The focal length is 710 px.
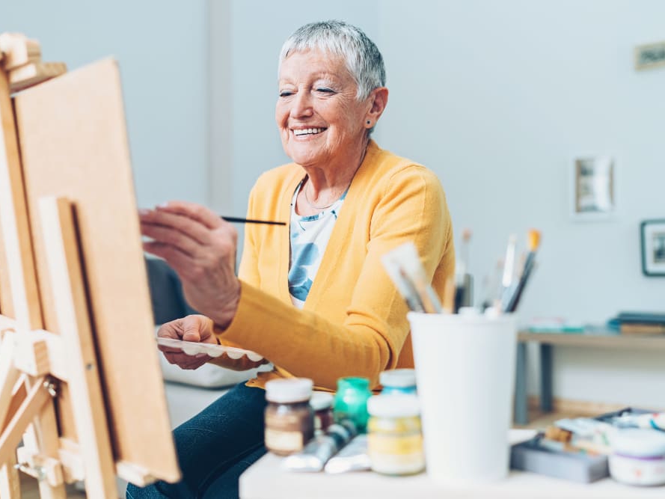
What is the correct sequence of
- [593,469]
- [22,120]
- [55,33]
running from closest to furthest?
[593,469] < [22,120] < [55,33]

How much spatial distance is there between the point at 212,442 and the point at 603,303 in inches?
127

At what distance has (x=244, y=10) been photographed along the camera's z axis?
3.85 m

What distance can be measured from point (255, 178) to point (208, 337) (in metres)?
2.75

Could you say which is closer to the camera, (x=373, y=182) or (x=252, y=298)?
(x=252, y=298)

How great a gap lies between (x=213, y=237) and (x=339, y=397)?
226 mm

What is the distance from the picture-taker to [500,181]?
4177 mm

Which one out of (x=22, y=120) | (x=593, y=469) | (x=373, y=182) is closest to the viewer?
(x=593, y=469)

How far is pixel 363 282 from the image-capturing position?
109 cm

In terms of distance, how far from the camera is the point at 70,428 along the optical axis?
2.89 ft

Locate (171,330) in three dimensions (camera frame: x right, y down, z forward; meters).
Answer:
(-0.29, 0.14, 1.25)

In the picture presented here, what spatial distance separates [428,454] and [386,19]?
434cm

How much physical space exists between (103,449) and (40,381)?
0.14m

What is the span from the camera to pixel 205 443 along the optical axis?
3.61 feet

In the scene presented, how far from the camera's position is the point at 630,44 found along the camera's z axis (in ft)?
12.5

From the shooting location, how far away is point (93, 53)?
319 cm

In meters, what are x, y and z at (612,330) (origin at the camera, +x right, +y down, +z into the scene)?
(1.41, 0.41, 3.57)

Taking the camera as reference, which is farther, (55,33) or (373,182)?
(55,33)

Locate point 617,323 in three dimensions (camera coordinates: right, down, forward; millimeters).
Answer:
(1436, 373, 3583)

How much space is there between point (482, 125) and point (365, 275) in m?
3.35

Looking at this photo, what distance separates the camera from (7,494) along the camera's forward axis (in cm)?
108

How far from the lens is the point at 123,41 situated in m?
3.32

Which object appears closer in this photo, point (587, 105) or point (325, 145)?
point (325, 145)
